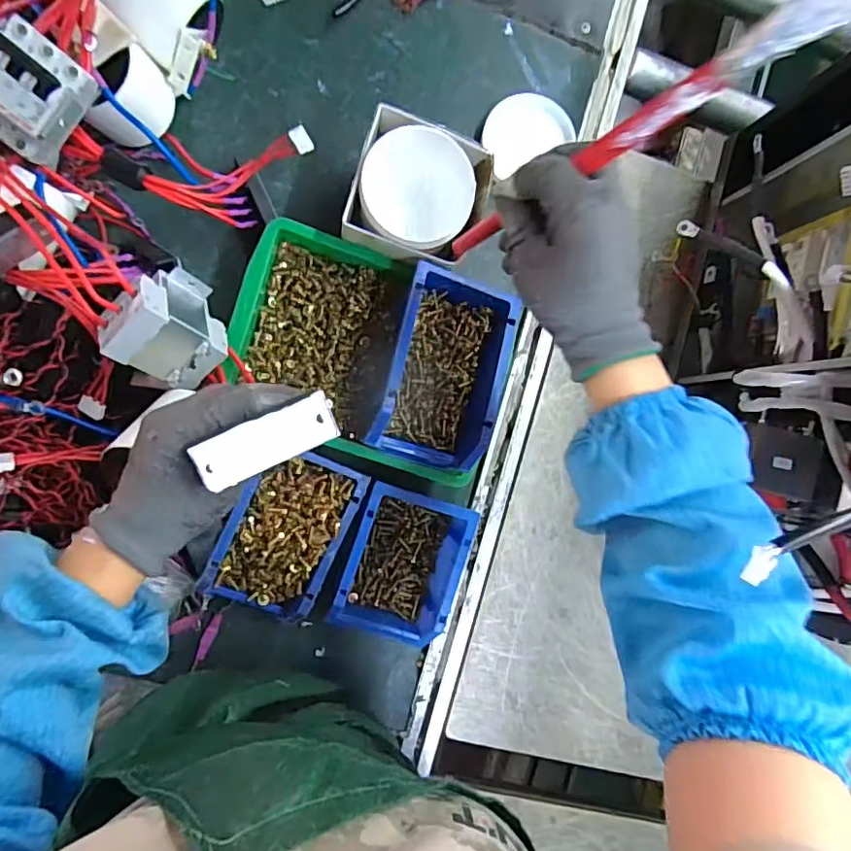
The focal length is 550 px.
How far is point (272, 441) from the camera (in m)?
0.323
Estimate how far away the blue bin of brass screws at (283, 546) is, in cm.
51.3
